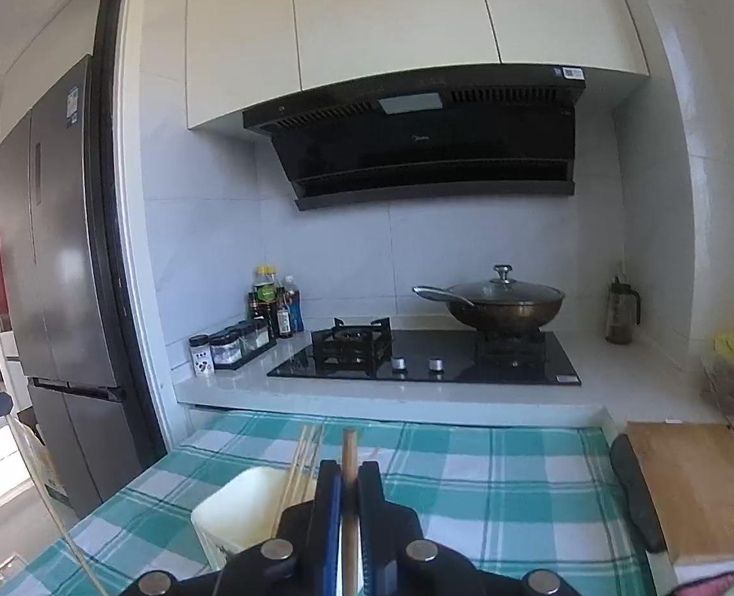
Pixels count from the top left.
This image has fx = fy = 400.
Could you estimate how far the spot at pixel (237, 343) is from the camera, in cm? The depth is 108.6 centimetres.
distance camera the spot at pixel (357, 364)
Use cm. Somewhere near 98.9 centimetres.
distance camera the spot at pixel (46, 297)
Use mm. Approximately 1027 millimetres.
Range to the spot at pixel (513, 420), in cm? 70.4 centimetres, roughly.
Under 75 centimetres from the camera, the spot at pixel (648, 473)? yes
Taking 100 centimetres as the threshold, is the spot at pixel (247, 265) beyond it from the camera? yes
